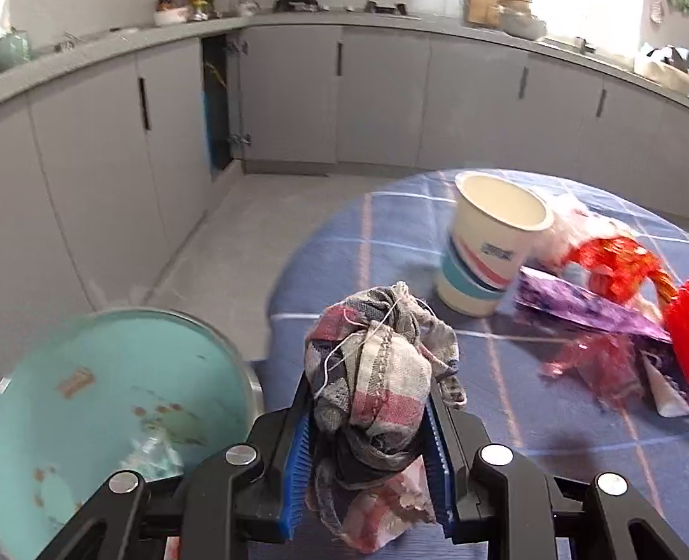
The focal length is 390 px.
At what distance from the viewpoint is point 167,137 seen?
3.452ft

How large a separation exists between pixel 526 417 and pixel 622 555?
18.0cm

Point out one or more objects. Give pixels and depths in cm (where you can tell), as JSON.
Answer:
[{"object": "table", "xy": [682, 503]}, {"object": "crumpled checked rag", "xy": [380, 369], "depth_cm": 9.3}, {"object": "teal bin", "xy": [109, 413], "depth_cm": 31.1}, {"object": "paper cup", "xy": [492, 243], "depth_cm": 23.0}]

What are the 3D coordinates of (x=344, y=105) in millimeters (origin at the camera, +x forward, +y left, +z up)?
(1641, 7, 778)

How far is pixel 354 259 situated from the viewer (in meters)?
0.31

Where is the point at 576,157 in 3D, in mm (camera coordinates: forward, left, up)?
(1641, -1144, 617)

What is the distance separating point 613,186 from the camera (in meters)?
1.70

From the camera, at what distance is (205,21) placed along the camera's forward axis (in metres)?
1.05

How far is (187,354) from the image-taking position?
0.29 metres

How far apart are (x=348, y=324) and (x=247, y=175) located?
1911 mm

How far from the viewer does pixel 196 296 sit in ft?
3.88

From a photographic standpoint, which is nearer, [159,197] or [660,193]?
[159,197]

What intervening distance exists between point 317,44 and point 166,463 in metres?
1.65

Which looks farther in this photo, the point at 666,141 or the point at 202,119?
the point at 666,141

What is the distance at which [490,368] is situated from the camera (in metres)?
0.24

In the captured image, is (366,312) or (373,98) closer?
(366,312)

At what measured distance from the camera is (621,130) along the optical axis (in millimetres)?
1503

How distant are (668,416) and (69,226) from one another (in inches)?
38.39
